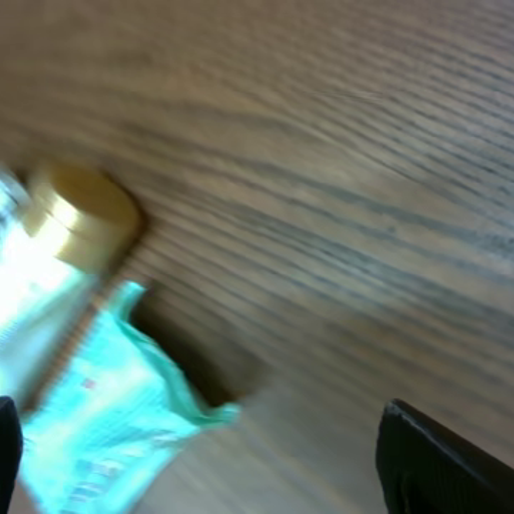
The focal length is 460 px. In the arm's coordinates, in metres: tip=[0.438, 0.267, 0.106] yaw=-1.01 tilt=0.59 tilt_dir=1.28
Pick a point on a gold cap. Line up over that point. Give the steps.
Gold cap: pixel (80, 214)
Where the gripper would land: (301, 338)
Gap right in the picture ≈ -0.083 m
Gap up in the picture ≈ 0.051 m
Picture right, in the arm's axes = (cos(yaw), sin(yaw)) = (cos(-1.01), sin(-1.01)) = (0.532, -0.847)
Picture up, in the arm's axes = (-sin(yaw), cos(yaw)) = (0.847, 0.532)
Move = gap right × picture right + gap up × picture up = -0.083 × (0.532, -0.847) + 0.051 × (0.847, 0.532) = (-0.001, 0.097) m
New position = tip + move = (0.438, 0.267) + (-0.001, 0.097) = (0.437, 0.364) m
Distance to move = √((-0.001)² + 0.097²) = 0.097 m
Lined up to begin with (within 0.02 m)? 0.097 ≥ 0.02, so no
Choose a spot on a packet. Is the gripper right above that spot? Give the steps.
Packet: pixel (119, 416)
Where the gripper would land: (301, 338)
Gap right in the picture ≈ -0.071 m
Gap up in the picture ≈ -0.034 m
Picture right, in the arm's axes = (cos(yaw), sin(yaw)) = (cos(-1.01), sin(-1.01)) = (0.532, -0.847)
Picture up, in the arm's axes = (-sin(yaw), cos(yaw)) = (0.847, 0.532)
Move = gap right × picture right + gap up × picture up = -0.071 × (0.532, -0.847) + (-0.034) × (0.847, 0.532) = (-0.067, 0.042) m
New position = tip + move = (0.438, 0.267) + (-0.067, 0.042) = (0.371, 0.309) m
Distance to move = √((-0.067)² + 0.042²) = 0.079 m
Lined up (within 0.02 m)? 0.079 ≥ 0.02, so no
